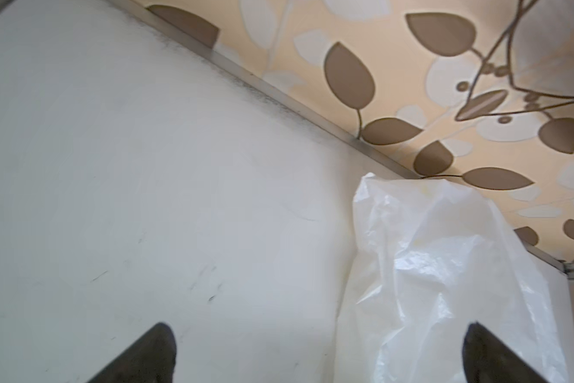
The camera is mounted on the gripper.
<question>Given the gripper's current pointing direction, how far ahead of the fingertips is the crinkly white translucent plastic bag at pixel (x=443, y=270) in cm? Roughly is fine. Format: JSON</question>
<answer>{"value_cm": 20}</answer>
<question>Is the crinkly white translucent plastic bag at pixel (x=443, y=270) on the left or right of the gripper as seen in the photo? Format: JSON</question>
<answer>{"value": "right"}</answer>
